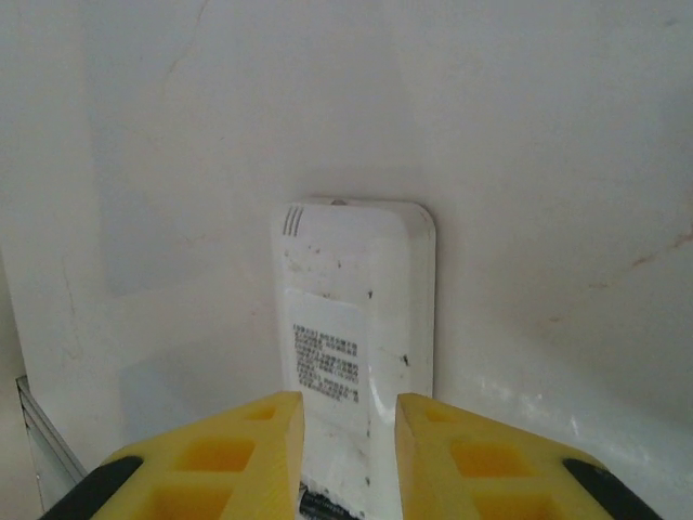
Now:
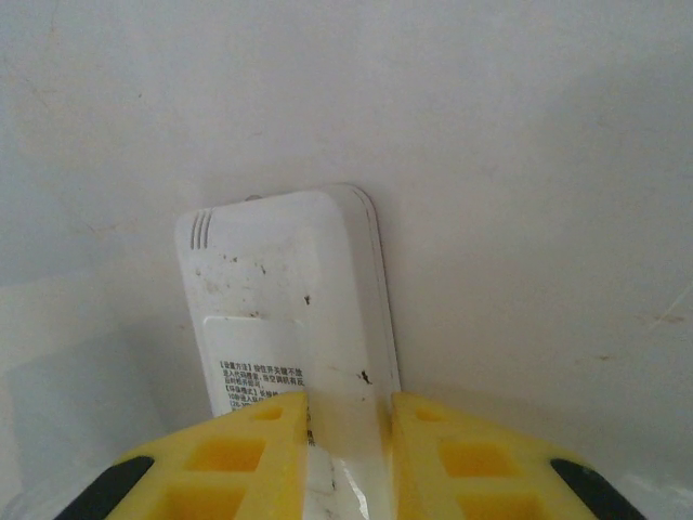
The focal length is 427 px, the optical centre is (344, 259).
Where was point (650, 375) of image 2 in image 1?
[580, 328]
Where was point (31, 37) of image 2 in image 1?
[148, 102]
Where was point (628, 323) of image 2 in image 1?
[561, 289]
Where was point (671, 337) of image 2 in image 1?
[591, 297]
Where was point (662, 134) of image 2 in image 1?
[566, 150]
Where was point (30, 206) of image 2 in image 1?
[144, 225]
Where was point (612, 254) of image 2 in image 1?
[544, 237]
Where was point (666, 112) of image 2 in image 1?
[567, 134]
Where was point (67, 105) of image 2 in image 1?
[171, 149]
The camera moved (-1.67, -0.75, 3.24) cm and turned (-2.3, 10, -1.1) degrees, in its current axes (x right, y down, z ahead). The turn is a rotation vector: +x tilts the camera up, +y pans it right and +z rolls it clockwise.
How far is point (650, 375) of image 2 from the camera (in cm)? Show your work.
Match in image 1: (580, 328)
Lens distortion: small
Without the rotation = (580, 328) rotated by (2.3, -10, 1.1) degrees = (488, 309)
Parallax in x = 488 - 650 = -162 px
Pixels from centre = 488 - 344 = 144 px
Depth = (focal length · move right - pixels from centre · move ahead) / parallax = (427 · (-1.67) - 144 · 3.24) / (-162) = (-713.09 - 466.56) / (-162) = -1179.65 / (-162) = 7.3 cm
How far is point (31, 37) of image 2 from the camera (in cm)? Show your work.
Match in image 1: (148, 102)
Lens distortion: small
Without the rotation = (148, 102) rotated by (2.3, -10, 1.1) degrees = (48, 59)
Parallax in y = 59 - 37 = 22 px
Pixels from centre = 59 - 259 = -200 px
Depth = (focal length · move down - pixels from centre · move ahead) / parallax = (427 · (-0.75) - (-200) · 3.24) / 22 = (-320.25 - (-648)) / 22 = 327.75 / 22 = 14.9 cm
